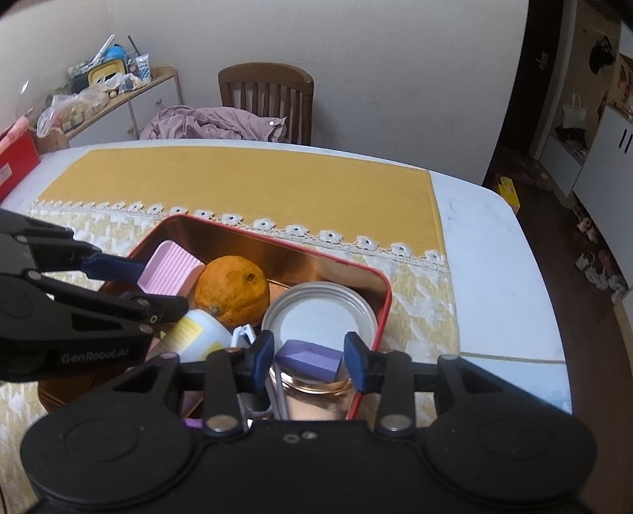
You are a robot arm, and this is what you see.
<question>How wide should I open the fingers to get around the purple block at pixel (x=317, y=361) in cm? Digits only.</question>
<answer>1.9</answer>
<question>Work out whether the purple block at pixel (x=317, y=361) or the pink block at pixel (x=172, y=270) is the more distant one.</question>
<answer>pink block</answer>
